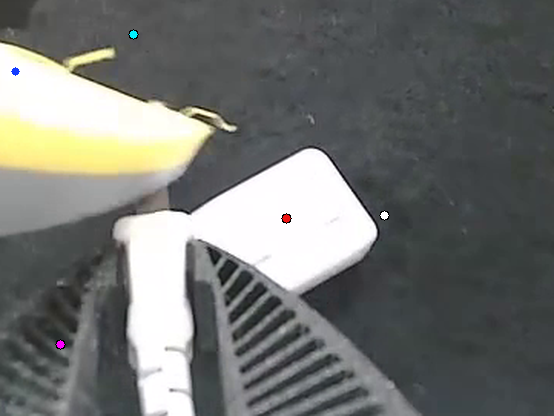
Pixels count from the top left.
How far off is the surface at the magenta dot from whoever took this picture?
0.099 m

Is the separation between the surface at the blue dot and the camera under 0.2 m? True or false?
true

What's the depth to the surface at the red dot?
0.184 m

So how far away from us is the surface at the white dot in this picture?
0.208 m

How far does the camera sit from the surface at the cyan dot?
0.219 m

